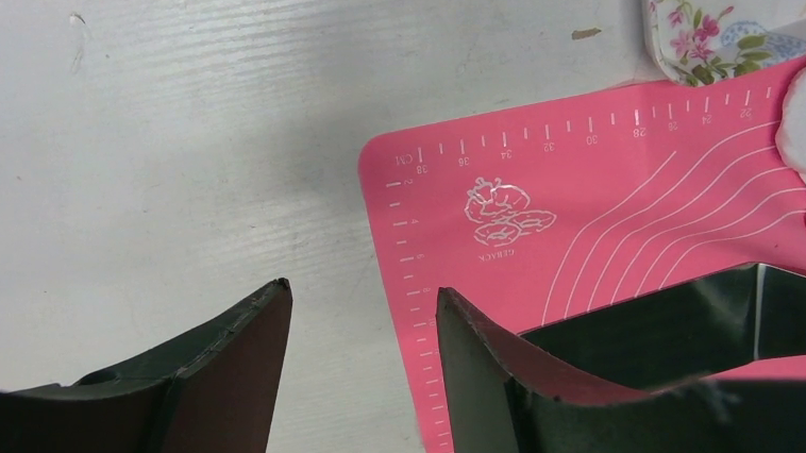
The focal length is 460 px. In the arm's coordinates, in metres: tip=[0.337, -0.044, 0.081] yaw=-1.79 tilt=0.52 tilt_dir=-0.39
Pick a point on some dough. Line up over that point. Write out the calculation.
Dough: at (803, 135)
Spot straight below the gripper: (353, 224)
Error right in the image ≈ 0.206 m
Error up in the image ≈ 0.039 m
Image right, in the arm's axes = (cos(yaw), sin(yaw)) = (cos(-1.79), sin(-1.79)) = (-0.217, -0.976)
Image up, in the arm's axes = (-sin(yaw), cos(yaw)) = (0.976, -0.217)
Move = error right × image right + error up × image up = 0.206 × (-0.217, -0.976) + 0.039 × (0.976, -0.217) = (-0.007, -0.210) m
New position = tip + move = (0.337, -0.044) + (-0.007, -0.210) = (0.330, -0.254) m
Length of the move = √((-0.007)² + (-0.210)²) = 0.210 m
Already lined up (within 0.02 m)? 0.210 ≥ 0.02, so no
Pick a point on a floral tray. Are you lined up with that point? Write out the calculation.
Floral tray: at (728, 27)
Spot straight below the gripper: (353, 224)
Error right in the image ≈ 0.160 m
Error up in the image ≈ 0.084 m
Image right, in the arm's axes = (cos(yaw), sin(yaw)) = (cos(-1.79), sin(-1.79)) = (-0.217, -0.976)
Image up, in the arm's axes = (-sin(yaw), cos(yaw)) = (0.976, -0.217)
Move = error right × image right + error up × image up = 0.160 × (-0.217, -0.976) + 0.084 × (0.976, -0.217) = (0.047, -0.174) m
New position = tip + move = (0.337, -0.044) + (0.047, -0.174) = (0.384, -0.218) m
Length of the move = √(0.047² + (-0.174)²) = 0.180 m
Lined up (within 0.02 m)? 0.180 ≥ 0.02, so no
